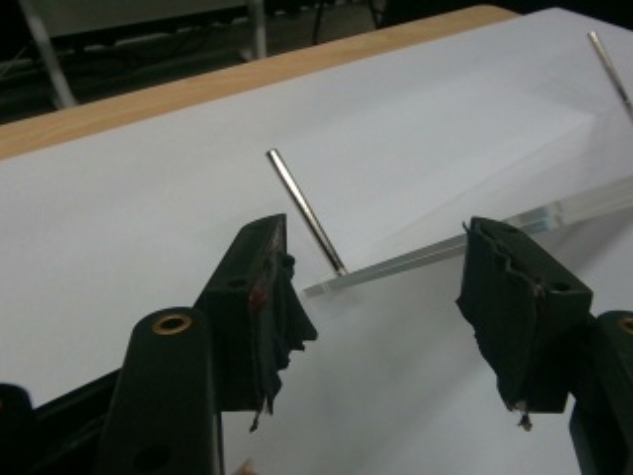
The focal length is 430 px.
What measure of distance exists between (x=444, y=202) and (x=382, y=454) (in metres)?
0.15

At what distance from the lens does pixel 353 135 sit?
1.019ft

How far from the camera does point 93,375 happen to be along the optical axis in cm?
17.6

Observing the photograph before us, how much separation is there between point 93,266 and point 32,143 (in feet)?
0.56

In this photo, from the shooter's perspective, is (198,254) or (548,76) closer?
(198,254)

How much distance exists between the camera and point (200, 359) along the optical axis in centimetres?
6.2

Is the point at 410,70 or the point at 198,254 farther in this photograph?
the point at 410,70

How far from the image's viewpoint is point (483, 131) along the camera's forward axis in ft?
1.05

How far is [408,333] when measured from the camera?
0.631 ft

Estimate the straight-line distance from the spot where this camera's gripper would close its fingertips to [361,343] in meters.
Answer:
0.09

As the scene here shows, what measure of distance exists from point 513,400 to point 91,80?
1.99 meters

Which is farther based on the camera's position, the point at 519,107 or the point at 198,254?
the point at 519,107

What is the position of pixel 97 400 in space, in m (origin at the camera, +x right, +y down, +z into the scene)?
(-0.033, 0.025, 0.067)

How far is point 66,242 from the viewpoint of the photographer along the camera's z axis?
0.23m

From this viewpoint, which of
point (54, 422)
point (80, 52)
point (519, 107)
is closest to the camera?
point (54, 422)

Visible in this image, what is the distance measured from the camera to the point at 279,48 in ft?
6.61

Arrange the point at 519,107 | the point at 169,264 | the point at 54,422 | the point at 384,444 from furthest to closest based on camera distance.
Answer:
the point at 519,107, the point at 169,264, the point at 384,444, the point at 54,422

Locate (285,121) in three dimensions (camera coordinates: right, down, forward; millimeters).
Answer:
(-22, -87, 323)

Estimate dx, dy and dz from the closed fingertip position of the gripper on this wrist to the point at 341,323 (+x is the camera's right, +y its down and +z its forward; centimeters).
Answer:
(-0.4, 3.2, 8.3)

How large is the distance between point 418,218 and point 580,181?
0.410 feet

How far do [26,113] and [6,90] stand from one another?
227 mm

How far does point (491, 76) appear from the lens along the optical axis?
394 millimetres

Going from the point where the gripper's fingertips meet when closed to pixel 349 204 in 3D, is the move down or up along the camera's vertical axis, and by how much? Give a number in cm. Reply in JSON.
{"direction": "up", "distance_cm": 2.7}

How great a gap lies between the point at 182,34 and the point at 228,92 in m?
1.95

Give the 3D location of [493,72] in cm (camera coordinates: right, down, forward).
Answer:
(17.0, -15.8, 40.2)

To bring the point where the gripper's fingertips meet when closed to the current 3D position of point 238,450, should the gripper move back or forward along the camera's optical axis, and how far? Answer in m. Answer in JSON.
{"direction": "forward", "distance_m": 0.043}

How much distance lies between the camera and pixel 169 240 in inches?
9.10
